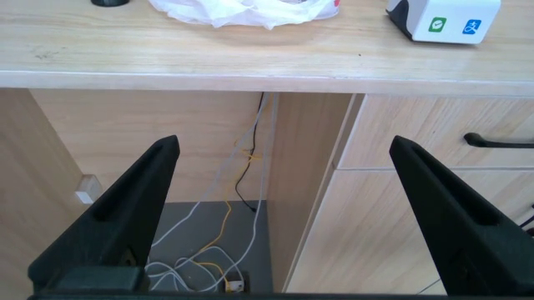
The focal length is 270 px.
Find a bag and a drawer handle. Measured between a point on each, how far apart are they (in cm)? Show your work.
Bag: pixel (268, 13), depth: about 30.7 cm
Drawer handle: pixel (473, 137), depth: about 36.0 cm
Difference across the image: about 30.9 cm
Depth difference = 36.0 - 30.7 = 5.3 cm
Total distance = sqrt(difference across the image^2 + depth difference^2) = sqrt(30.9^2 + 5.3^2) = 31.4 cm
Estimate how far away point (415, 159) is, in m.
0.110
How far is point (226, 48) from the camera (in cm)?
31.2
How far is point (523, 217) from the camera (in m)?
0.602
